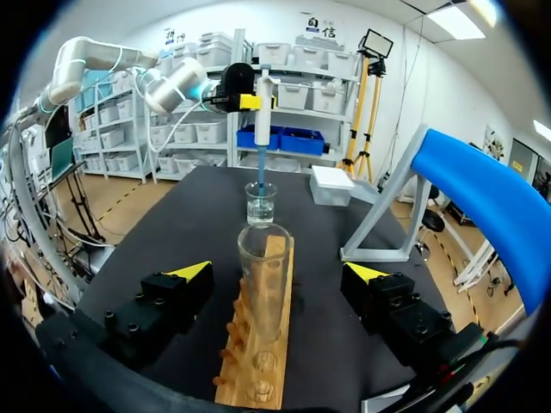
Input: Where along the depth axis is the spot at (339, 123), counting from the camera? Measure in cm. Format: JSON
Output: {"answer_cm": 200.7}
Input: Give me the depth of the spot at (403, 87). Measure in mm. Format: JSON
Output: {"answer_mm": 1618}
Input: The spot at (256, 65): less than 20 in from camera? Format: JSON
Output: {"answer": false}
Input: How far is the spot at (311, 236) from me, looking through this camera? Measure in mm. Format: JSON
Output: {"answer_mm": 377}
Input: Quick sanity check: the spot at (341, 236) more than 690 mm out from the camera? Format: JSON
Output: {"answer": false}
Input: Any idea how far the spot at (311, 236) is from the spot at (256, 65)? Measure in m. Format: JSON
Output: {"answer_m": 1.627}
